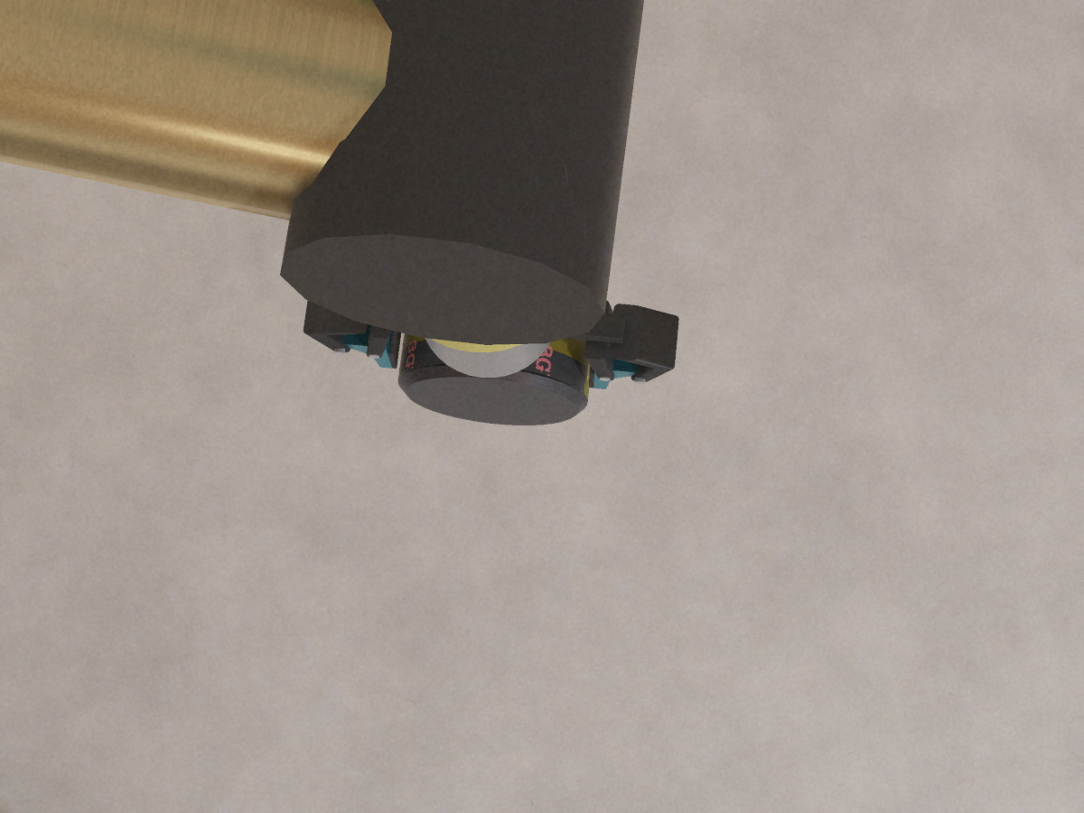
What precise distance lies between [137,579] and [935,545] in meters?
0.47

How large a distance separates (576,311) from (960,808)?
1.980ft

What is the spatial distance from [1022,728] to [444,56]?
0.68 metres

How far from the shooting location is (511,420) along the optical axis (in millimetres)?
877

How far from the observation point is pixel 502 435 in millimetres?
1142

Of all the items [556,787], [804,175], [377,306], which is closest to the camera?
[377,306]

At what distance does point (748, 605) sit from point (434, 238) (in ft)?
2.02

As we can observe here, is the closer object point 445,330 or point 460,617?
point 445,330

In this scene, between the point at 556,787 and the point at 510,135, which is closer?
the point at 510,135

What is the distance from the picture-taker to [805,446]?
1.14 metres

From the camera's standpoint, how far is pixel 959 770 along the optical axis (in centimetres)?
108.8

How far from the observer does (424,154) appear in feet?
1.79

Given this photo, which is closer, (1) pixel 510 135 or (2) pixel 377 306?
(1) pixel 510 135

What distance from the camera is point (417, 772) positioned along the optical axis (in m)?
1.09

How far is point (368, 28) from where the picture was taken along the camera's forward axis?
1.837 ft

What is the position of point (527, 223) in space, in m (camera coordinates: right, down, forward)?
(-0.004, -0.053, 0.548)

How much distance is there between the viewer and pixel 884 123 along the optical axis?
119.2 centimetres

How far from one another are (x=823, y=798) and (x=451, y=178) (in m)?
0.64

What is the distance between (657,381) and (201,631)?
1.009 ft

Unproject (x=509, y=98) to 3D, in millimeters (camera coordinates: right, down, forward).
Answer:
(-10, -89, 553)

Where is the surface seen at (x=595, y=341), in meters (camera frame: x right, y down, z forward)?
(0.022, -0.027, 0.785)

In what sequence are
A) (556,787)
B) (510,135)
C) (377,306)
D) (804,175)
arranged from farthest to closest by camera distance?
(804,175) > (556,787) > (377,306) > (510,135)

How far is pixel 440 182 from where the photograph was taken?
1.785 feet
